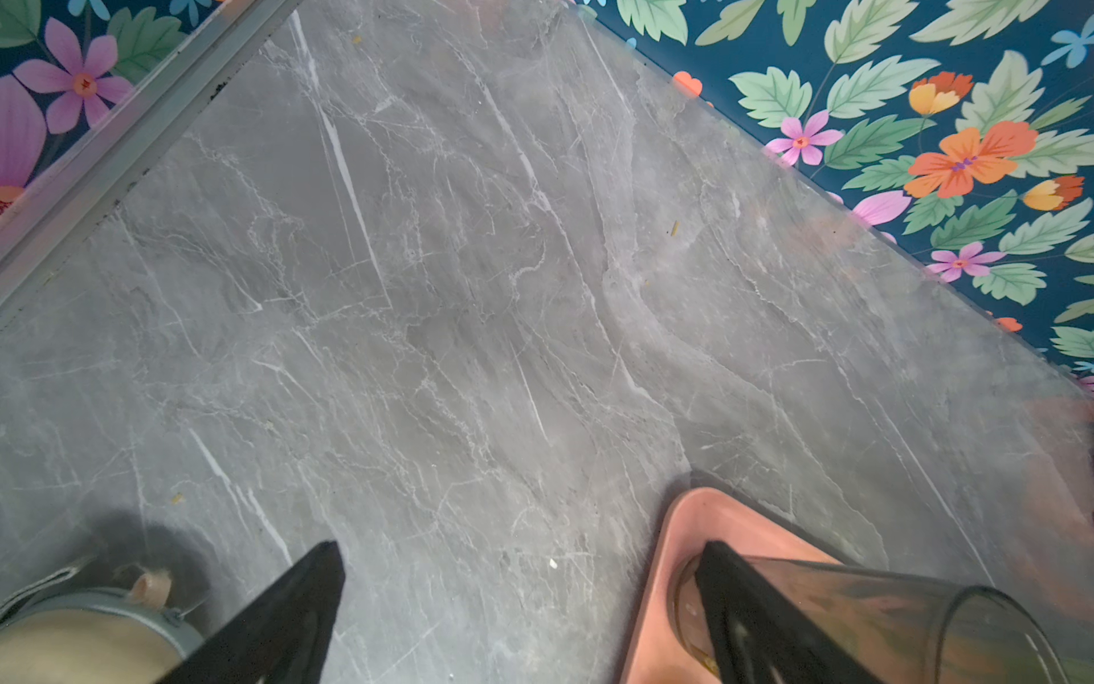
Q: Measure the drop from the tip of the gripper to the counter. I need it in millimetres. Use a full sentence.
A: The fingertips are 138mm off the counter.
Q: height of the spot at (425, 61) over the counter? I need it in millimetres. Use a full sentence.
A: Relative to the counter, the height of the spot at (425, 61) is 0mm.
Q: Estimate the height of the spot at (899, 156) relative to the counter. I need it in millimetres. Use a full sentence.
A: The spot at (899, 156) is 51mm above the counter.
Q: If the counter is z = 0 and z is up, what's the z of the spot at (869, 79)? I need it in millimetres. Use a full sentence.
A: The spot at (869, 79) is 77mm above the counter.
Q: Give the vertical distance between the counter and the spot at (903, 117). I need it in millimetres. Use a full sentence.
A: Measured up from the counter, the spot at (903, 117) is at 72mm.
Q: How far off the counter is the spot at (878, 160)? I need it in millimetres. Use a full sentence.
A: Relative to the counter, the height of the spot at (878, 160) is 39mm.
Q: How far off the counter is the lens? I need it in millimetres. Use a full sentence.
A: The camera is 238mm above the counter.
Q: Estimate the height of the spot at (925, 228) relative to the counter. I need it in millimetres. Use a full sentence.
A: Measured up from the counter, the spot at (925, 228) is at 20mm.
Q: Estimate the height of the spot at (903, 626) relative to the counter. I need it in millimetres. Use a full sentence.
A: Relative to the counter, the height of the spot at (903, 626) is 130mm.
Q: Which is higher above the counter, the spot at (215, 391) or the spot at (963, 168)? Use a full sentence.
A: Of the spot at (215, 391) and the spot at (963, 168), the spot at (963, 168) is higher.
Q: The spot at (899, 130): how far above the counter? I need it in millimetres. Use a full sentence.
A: Measured up from the counter, the spot at (899, 130) is at 64mm.
